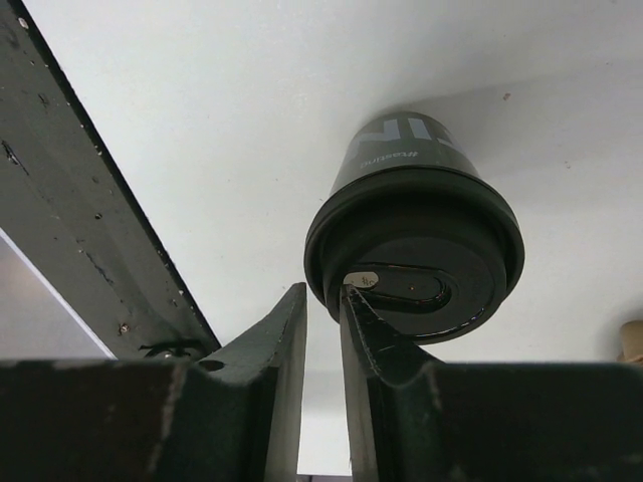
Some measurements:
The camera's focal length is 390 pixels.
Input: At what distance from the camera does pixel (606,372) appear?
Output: About 3.3cm
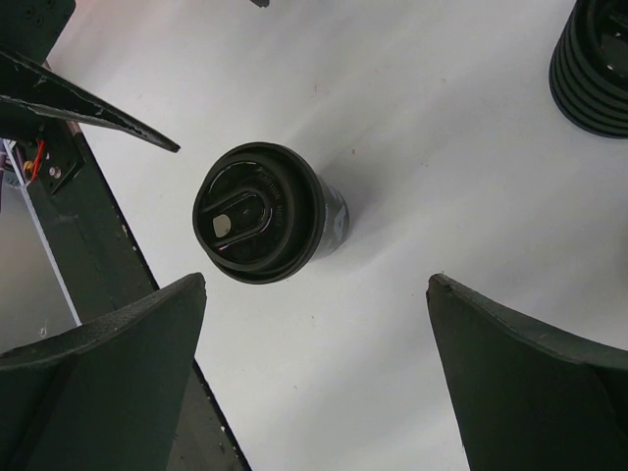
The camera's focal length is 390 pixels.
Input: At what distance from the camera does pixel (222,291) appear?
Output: About 37.3cm
